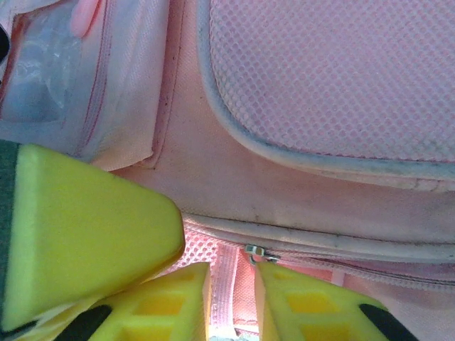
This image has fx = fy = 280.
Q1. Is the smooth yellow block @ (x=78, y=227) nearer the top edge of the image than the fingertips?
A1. Yes.

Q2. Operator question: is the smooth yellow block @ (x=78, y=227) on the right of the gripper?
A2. no

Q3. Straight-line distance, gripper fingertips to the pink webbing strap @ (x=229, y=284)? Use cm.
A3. Close to 2.7 cm.

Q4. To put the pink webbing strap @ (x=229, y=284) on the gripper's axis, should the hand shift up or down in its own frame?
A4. It's down.

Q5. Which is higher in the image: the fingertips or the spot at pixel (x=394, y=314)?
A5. In the image, the fingertips appear higher than the spot at pixel (x=394, y=314).

